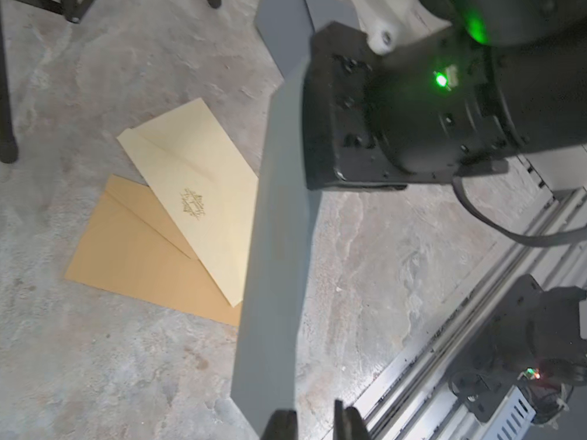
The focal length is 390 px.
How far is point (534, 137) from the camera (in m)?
0.137
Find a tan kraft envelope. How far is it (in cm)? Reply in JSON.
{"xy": [137, 259], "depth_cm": 39.8}
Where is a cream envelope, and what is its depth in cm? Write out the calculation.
Location: (184, 153)
Endpoints: (174, 222), (251, 169)
Size in pixels = sqrt((251 - 174)^2 + (222 - 169)^2) = 93 px
Physical size: about 10.3 cm
Distance from the camera = focal length * physical size / size in pixels = 390 * 10.3 / 93 = 43.2 cm
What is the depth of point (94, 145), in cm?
41.8
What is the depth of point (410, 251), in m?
0.514
